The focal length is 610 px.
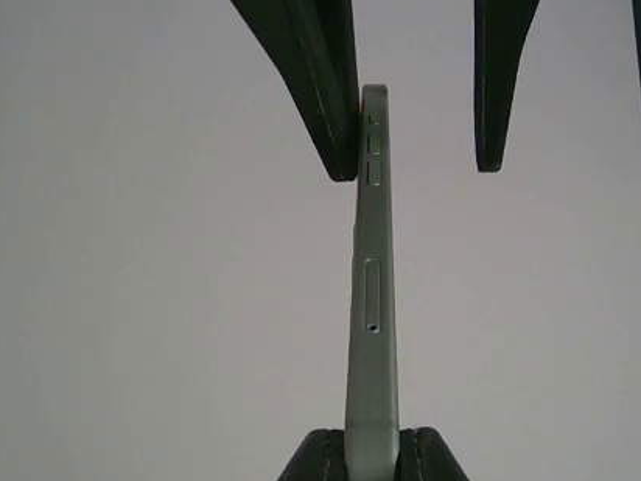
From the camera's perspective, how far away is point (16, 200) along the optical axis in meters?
0.555

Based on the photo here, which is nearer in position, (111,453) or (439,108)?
(111,453)

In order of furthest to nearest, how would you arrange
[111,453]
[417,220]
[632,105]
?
[632,105], [417,220], [111,453]

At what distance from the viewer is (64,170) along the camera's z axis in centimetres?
56.7

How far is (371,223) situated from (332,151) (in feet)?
0.119

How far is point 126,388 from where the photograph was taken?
21.58 inches

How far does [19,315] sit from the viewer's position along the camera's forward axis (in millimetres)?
541

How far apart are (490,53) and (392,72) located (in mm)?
540

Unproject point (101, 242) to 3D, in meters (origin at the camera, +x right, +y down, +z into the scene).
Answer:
(-0.196, 0.001, 0.564)

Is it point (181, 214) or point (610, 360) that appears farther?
point (610, 360)

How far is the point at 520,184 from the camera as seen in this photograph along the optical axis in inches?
25.80

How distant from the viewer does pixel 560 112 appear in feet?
2.240

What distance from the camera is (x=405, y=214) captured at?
622mm

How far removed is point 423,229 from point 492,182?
98 millimetres

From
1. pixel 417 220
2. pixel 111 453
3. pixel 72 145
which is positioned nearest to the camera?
pixel 111 453

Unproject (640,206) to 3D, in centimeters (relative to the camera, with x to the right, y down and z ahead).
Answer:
(37.5, -4.0, 68.6)

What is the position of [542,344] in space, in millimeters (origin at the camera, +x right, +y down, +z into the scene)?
(235, 110, 627)

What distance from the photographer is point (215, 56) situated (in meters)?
0.614

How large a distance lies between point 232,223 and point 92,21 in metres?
0.233

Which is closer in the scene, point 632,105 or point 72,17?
point 72,17

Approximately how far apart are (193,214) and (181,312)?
92 millimetres

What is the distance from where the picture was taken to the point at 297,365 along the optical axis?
58.1cm

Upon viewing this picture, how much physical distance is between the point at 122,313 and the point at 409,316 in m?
0.270
